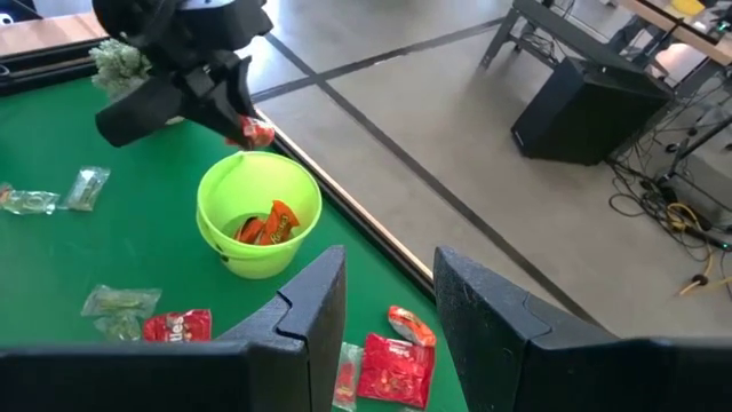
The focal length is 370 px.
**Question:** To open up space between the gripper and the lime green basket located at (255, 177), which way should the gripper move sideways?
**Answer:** right

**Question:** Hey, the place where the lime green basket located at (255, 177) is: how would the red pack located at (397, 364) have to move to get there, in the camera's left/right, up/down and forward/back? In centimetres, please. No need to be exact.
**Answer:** left: 19cm, up: 24cm and forward: 4cm

